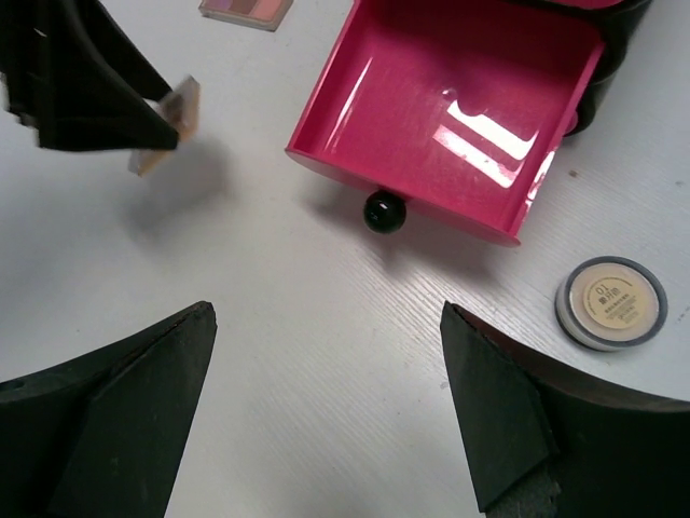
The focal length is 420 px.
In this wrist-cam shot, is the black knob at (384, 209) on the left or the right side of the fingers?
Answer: Looks like right.
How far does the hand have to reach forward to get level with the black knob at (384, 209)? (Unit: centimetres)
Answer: Roughly 12.6 cm ahead of the tips.
